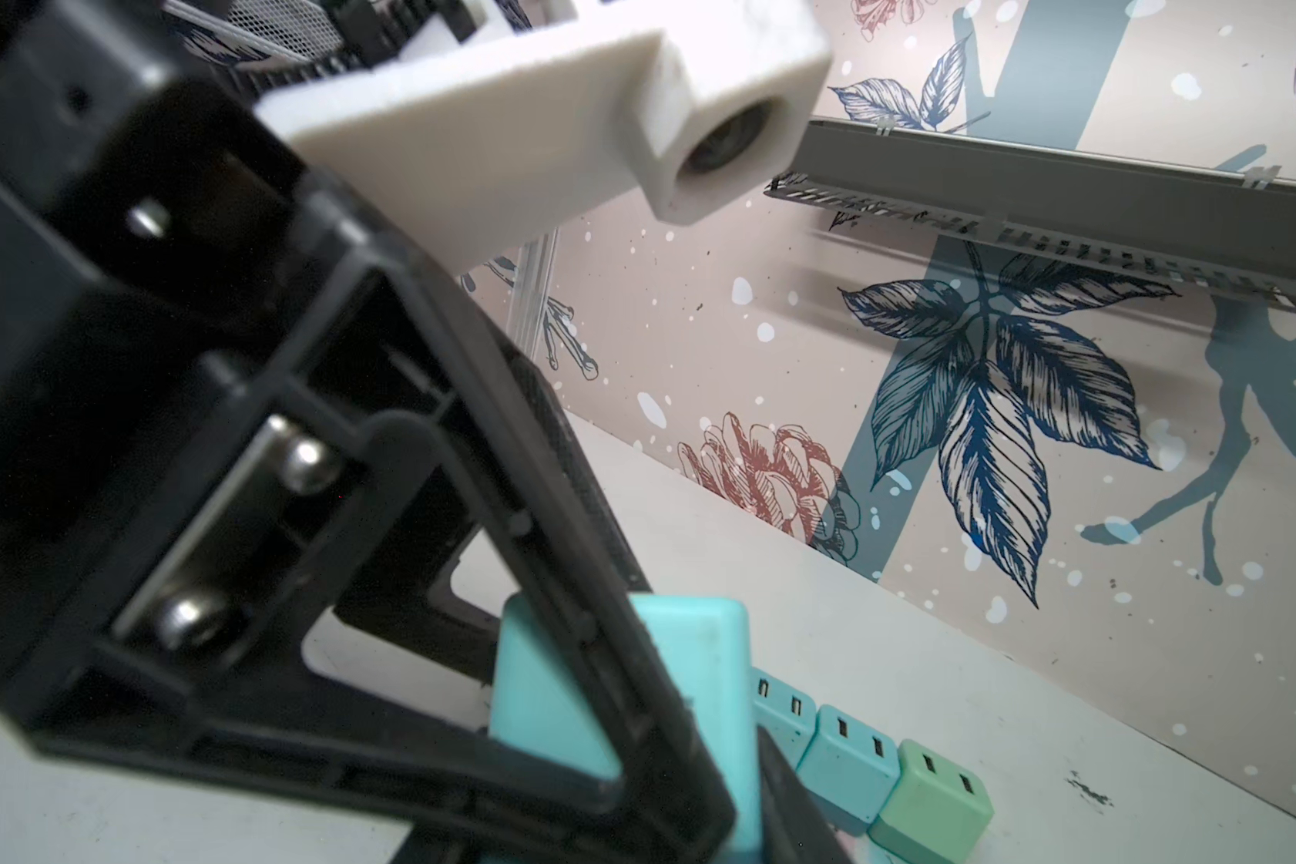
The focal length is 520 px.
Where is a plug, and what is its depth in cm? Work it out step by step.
Pixel: (933, 820)
Edge pixels: (904, 859), (955, 764)
Size in the image = sqrt((955 - 904)**2 + (859 - 764)**2) = 108 px
Actual size ~ 5.1 cm
Distance = focal length * actual size / size in the image = 520 * 5.1 / 108 = 24.6 cm
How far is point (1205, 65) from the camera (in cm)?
43.5
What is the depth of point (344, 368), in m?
0.060
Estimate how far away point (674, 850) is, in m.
0.069
